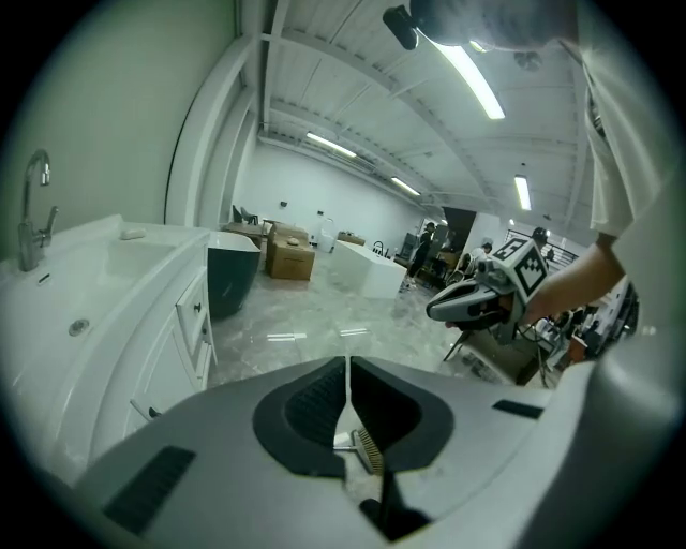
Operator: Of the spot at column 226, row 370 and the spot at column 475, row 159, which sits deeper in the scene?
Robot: The spot at column 475, row 159.
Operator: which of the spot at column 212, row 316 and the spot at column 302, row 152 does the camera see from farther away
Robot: The spot at column 302, row 152.
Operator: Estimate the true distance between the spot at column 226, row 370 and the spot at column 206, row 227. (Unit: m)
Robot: 2.01m.
